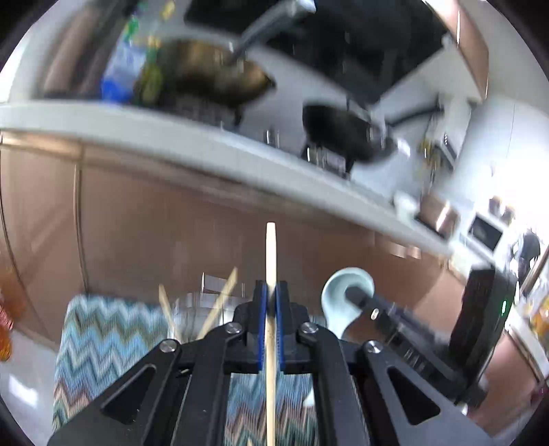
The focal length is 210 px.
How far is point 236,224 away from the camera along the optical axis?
33.0 centimetres

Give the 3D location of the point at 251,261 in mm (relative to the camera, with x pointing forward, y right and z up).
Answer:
(379, -37, -56)

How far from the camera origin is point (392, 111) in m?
0.875

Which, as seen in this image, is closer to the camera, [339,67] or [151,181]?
[151,181]

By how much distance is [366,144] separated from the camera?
0.486 meters

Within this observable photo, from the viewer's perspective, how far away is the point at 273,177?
297 mm

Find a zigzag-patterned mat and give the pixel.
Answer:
(103, 336)

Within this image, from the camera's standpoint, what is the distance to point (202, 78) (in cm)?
35.2

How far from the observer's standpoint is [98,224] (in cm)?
25.8

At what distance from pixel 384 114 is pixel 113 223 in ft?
3.958

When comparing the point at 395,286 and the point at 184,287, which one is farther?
the point at 395,286

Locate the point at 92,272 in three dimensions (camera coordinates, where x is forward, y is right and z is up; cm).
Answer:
(29.4, -34.9, -8.0)

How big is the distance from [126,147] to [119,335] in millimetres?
308

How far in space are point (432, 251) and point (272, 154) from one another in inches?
26.17

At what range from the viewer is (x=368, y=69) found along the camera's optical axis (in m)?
0.610

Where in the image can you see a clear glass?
(192, 309)

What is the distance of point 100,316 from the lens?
0.885 feet

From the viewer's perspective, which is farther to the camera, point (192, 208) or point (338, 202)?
point (338, 202)

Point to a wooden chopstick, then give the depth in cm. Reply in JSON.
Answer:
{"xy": [270, 254], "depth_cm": 12.0}

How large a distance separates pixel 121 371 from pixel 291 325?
13.11 inches
